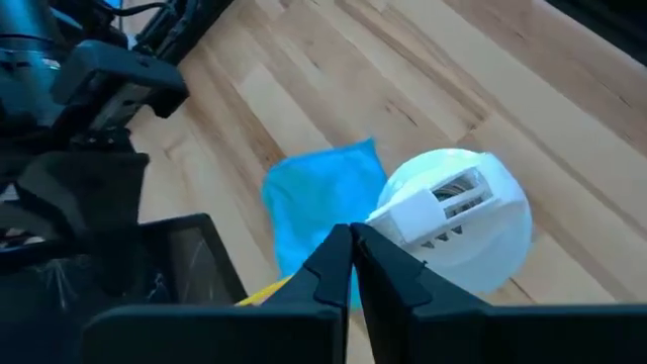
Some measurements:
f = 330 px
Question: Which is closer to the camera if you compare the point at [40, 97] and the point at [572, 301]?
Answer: The point at [40, 97].

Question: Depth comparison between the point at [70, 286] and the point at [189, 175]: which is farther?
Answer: The point at [189, 175].

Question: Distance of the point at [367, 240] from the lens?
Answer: Around 9.0 cm.

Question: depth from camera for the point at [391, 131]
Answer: Around 32.5 cm.

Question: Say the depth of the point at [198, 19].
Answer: Around 42.8 cm.

